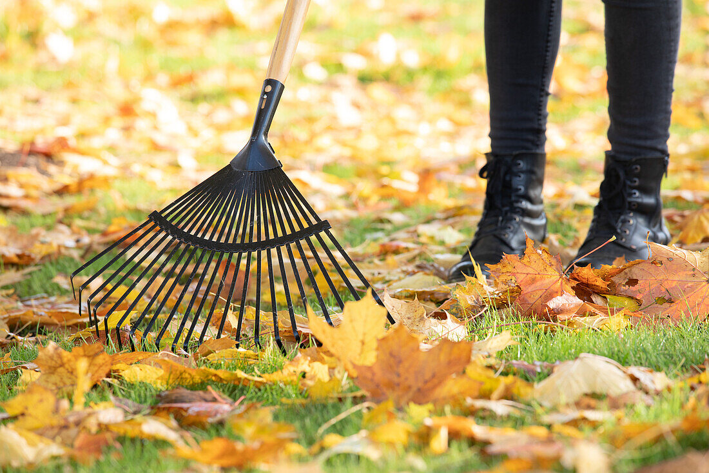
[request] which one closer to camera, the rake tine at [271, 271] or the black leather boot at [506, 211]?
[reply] The rake tine
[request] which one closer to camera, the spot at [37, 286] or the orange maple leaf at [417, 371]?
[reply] The orange maple leaf at [417, 371]
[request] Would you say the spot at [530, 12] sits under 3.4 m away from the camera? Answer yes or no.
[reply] Yes
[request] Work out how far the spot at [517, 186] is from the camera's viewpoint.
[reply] 1.43 m
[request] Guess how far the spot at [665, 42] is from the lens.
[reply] 1.31 m
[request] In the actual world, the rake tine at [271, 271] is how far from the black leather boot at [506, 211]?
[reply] 0.42 m
